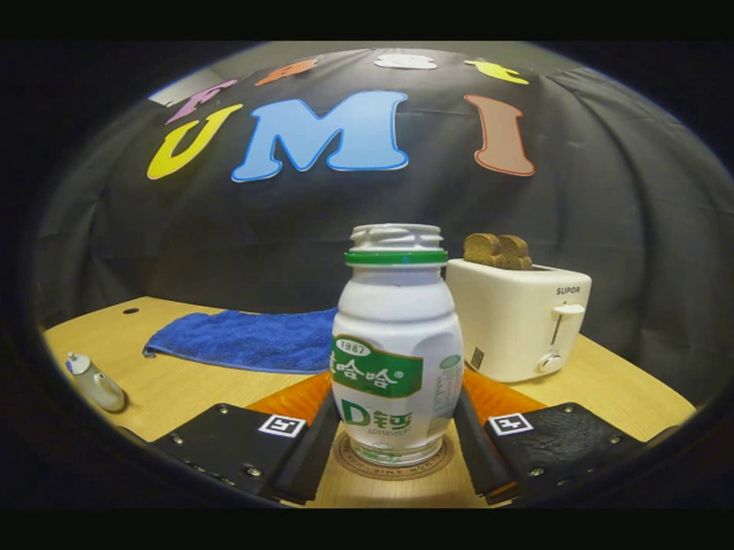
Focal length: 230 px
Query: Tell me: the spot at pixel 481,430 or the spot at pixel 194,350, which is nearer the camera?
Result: The spot at pixel 481,430.
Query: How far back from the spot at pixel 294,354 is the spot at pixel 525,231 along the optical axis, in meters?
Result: 0.127 m.
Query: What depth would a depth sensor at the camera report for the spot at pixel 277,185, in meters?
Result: 0.391 m.
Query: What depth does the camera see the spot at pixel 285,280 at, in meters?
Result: 0.438 m.
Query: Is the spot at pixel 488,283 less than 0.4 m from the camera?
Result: Yes.
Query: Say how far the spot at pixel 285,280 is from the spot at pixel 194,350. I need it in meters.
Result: 0.243 m.
